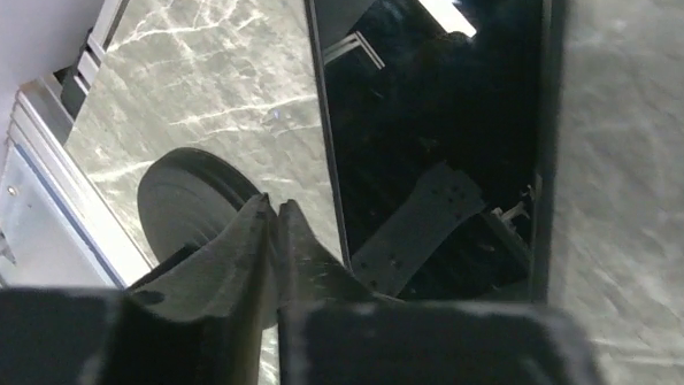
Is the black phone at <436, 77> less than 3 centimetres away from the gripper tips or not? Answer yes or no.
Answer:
No
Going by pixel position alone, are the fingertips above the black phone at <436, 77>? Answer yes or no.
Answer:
No
